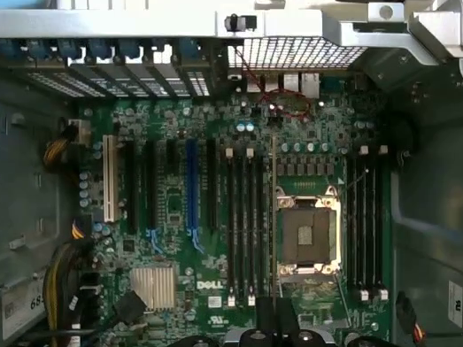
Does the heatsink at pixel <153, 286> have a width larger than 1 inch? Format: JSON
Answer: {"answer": true}
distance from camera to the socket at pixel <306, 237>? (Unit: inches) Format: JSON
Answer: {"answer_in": 14.5}
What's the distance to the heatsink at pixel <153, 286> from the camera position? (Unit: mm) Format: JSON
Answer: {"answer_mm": 358}
